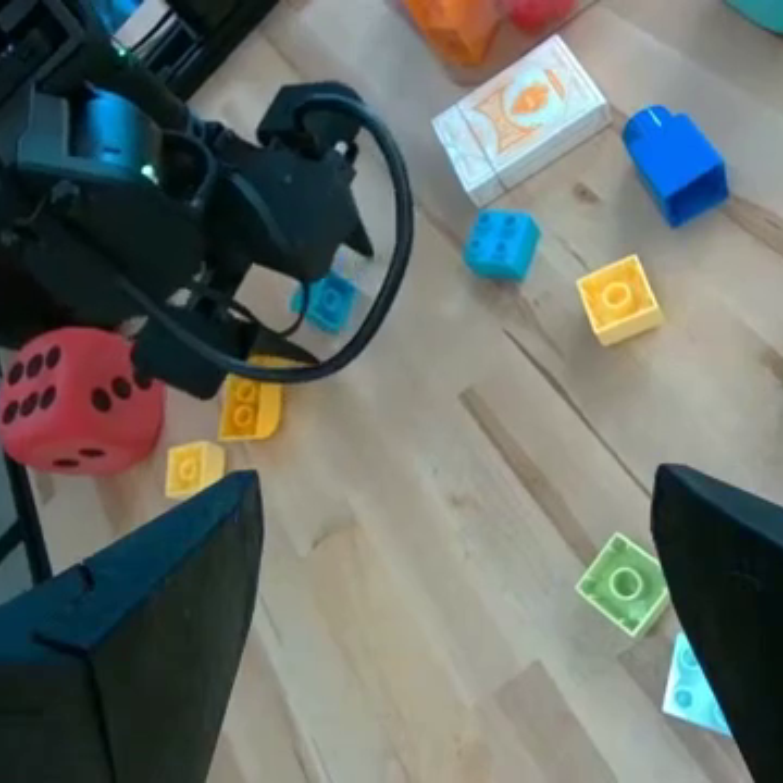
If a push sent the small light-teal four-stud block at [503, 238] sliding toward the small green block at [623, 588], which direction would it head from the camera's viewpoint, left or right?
Right.
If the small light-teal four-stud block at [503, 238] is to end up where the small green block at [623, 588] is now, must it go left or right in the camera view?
Right.
